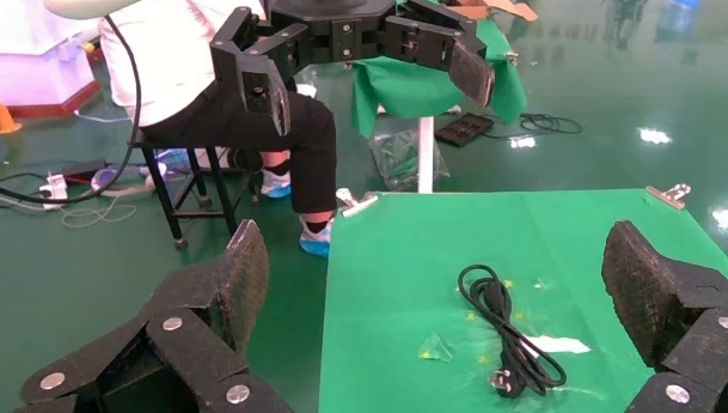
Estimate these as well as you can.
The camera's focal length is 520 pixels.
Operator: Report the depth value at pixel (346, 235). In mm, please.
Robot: 857 mm
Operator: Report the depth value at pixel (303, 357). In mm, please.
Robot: 1644 mm
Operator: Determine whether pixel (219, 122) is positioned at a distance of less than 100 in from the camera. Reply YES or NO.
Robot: YES
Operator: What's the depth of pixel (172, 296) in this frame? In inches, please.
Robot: 4.4 in
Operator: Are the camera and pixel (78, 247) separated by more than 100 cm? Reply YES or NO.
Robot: YES
